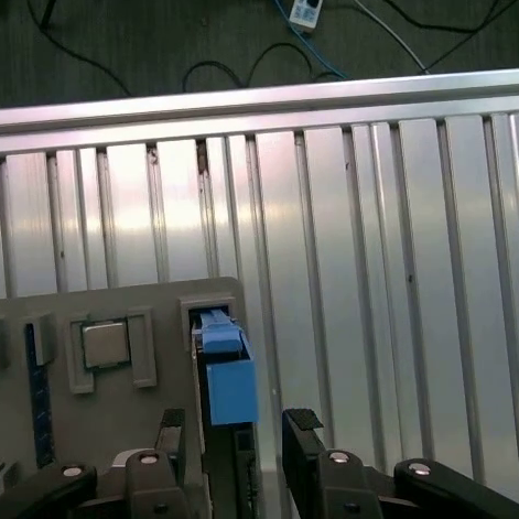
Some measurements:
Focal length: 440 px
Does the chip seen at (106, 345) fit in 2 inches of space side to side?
yes
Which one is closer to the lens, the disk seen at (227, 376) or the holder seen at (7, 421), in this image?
the disk
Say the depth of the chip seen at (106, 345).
12.8 inches
